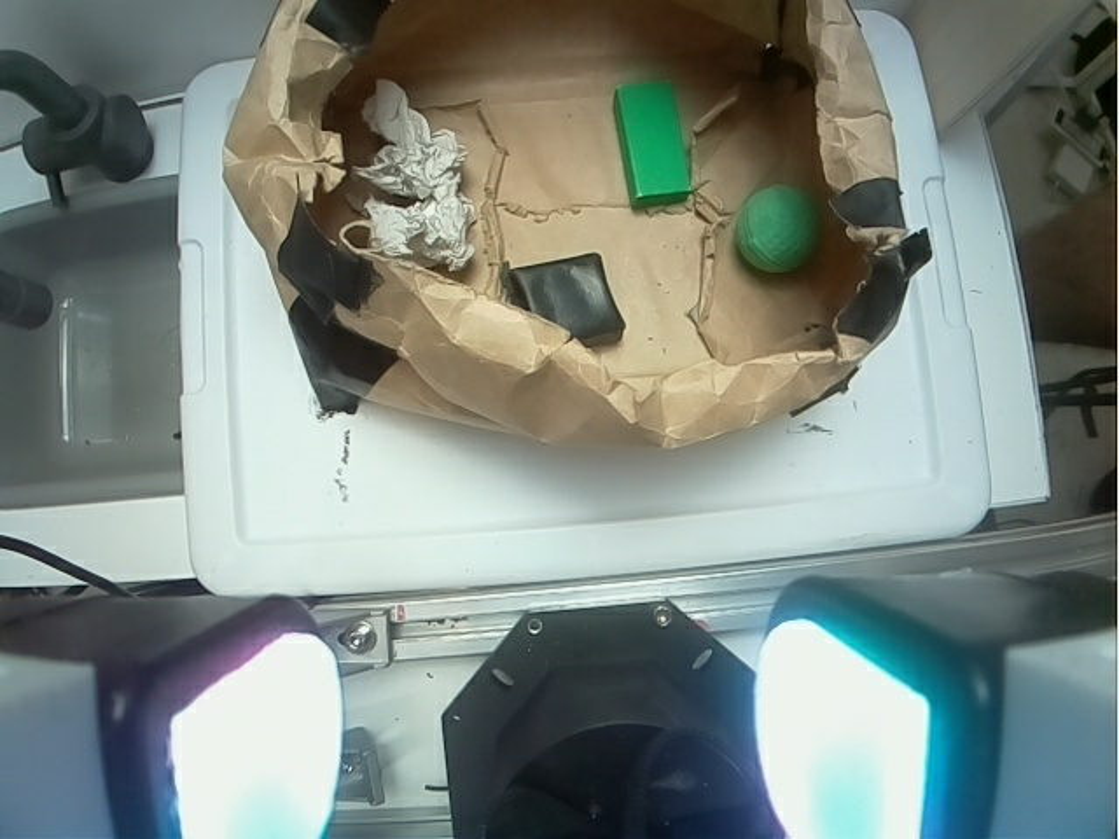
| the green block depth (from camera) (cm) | 28.6 |
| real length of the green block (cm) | 6.5 |
